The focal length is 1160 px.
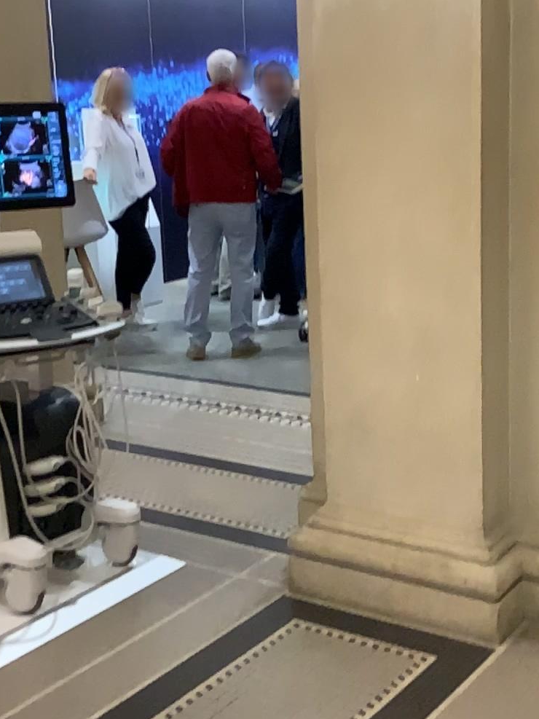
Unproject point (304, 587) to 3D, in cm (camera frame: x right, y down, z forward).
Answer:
(11, 70, 363)

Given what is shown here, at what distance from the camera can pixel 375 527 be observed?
3.49 meters

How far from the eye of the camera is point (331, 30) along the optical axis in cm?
326

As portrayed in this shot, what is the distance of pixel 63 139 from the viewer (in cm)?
380

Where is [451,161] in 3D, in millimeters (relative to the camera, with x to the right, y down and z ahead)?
(498, -541, 3141)

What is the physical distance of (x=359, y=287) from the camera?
11.1 feet

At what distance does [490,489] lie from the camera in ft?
11.2

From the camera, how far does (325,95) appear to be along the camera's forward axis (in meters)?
3.31

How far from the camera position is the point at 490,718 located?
9.46 feet

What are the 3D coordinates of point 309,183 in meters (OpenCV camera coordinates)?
(0.12, -0.52, 3.39)

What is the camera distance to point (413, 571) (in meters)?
3.39

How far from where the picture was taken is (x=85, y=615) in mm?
3561
